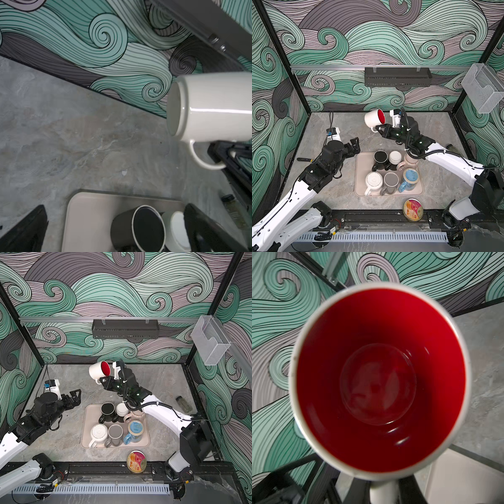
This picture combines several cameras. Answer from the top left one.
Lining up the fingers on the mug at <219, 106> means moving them 11.2 cm right and 4.1 cm up.
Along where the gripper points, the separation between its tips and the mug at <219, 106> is 8.1 cm.
